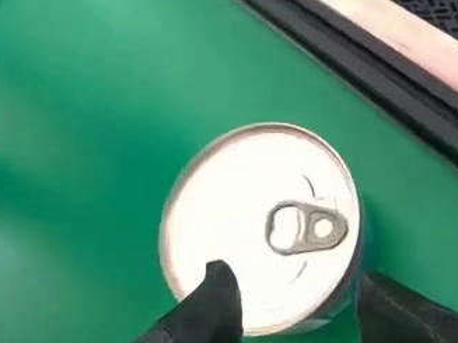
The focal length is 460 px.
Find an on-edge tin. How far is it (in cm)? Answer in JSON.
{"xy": [261, 210], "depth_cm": 19.1}
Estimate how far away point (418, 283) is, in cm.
19.4
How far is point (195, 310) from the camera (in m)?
0.08
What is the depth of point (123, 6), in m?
0.35
